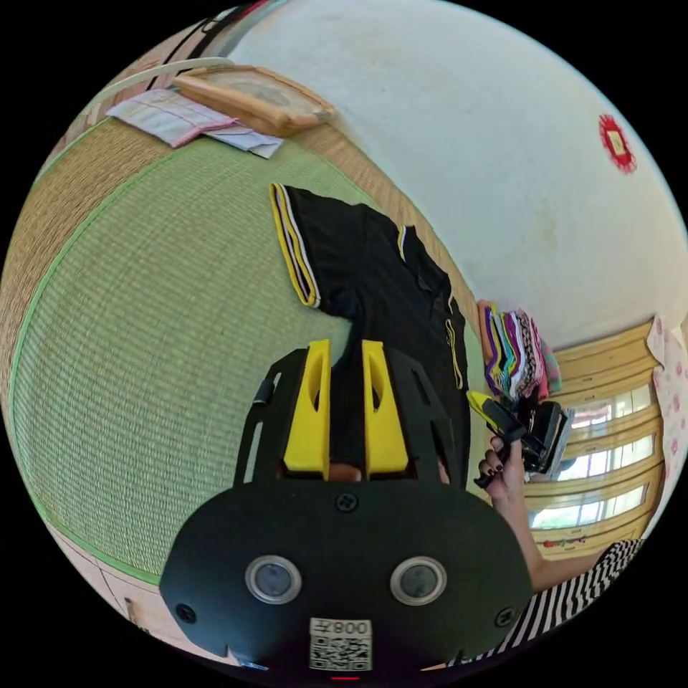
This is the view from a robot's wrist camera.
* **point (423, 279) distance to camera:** 16.6 inches.
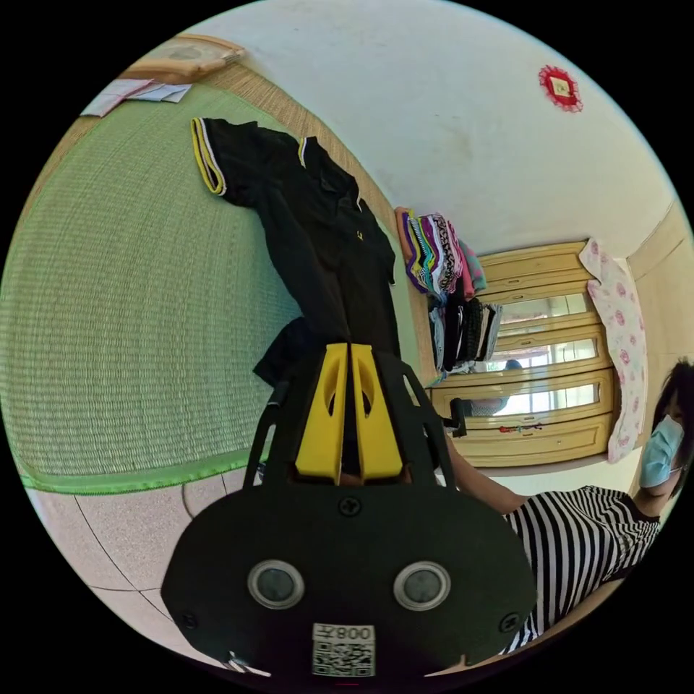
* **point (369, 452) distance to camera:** 2.6 inches.
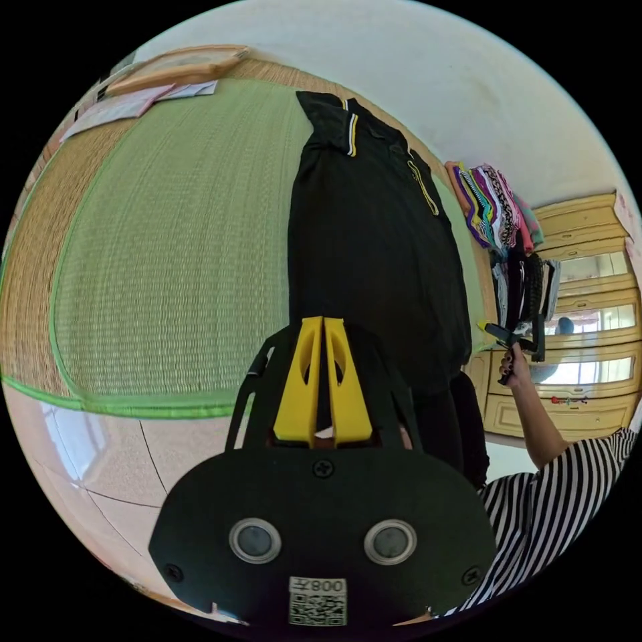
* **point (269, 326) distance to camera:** 7.3 inches.
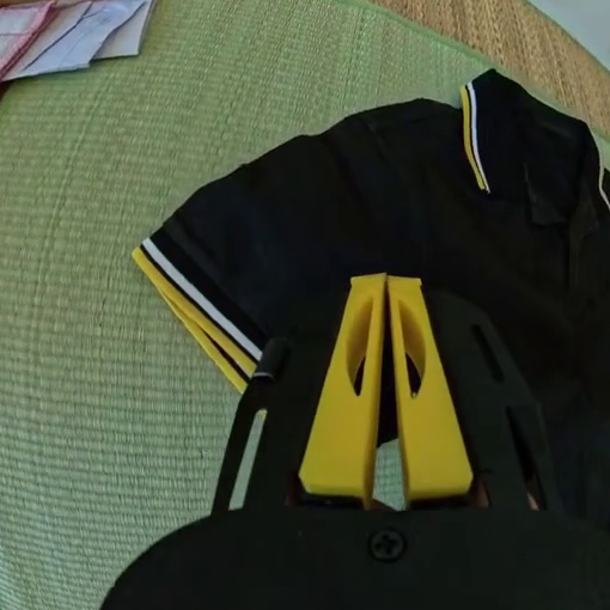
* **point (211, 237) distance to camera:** 7.7 inches.
